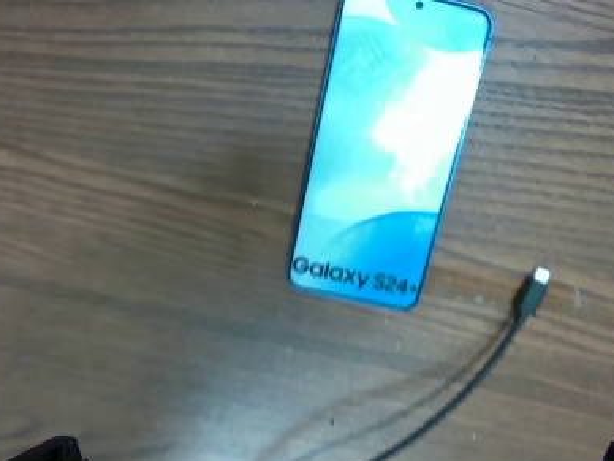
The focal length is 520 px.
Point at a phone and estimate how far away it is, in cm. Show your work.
Location: (409, 46)
Opposite edges: (313, 130), (456, 163)
Size in the image = sqrt((456 - 313)**2 + (163 - 130)**2) = 147 px
Real size ~ 7.6 cm
Depth = focal length * real size / size in the image = 520 * 7.6 / 147 = 26.9 cm
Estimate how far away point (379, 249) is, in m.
0.280
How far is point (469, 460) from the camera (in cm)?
32.8
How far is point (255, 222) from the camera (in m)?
0.282
